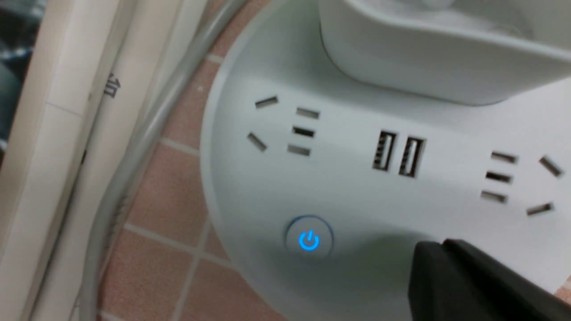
In this photo, of the point at [196, 142] and the button at [308, 239], the more distant one is the point at [196, 142].
The range from the camera to the table lamp at [348, 187] is 12.9 centimetres.
Of the point at [55, 74] and the point at [138, 200], the lower depth value goes to the point at [55, 74].
The estimated depth of the point at [208, 18] from the camera is 16.0 centimetres.
In camera coordinates, the point at [112, 141] has a depth of 16.2 centimetres.
The depth of the point at [266, 183] is 13.2 centimetres.
Looking through the camera, the point at [556, 221] is about 12.5 centimetres away.
The distance separating the button at [308, 239] and the point at [138, 200] is roughly 7.8 centimetres.
